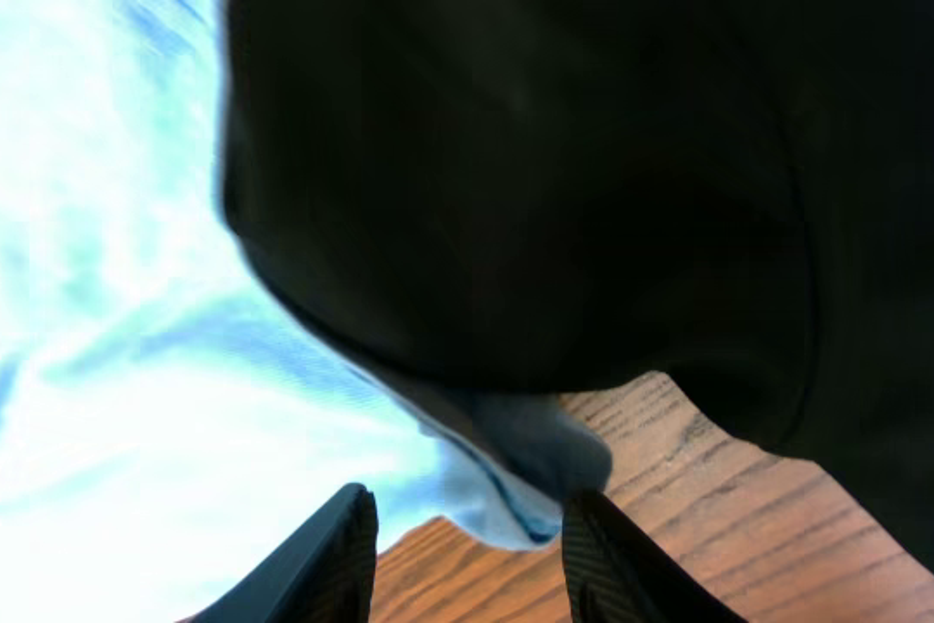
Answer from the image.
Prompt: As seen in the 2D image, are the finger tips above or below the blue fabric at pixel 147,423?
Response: Below

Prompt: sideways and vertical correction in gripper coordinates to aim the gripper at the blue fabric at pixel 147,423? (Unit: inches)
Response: Left: 3.9 in and down: 1.2 in

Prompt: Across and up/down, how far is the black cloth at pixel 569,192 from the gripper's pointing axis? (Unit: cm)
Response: Right: 2.0 cm and up: 4.6 cm

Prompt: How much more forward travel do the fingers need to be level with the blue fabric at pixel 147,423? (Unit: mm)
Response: 68 mm

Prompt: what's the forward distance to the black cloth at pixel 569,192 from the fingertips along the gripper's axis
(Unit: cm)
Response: 4.0 cm

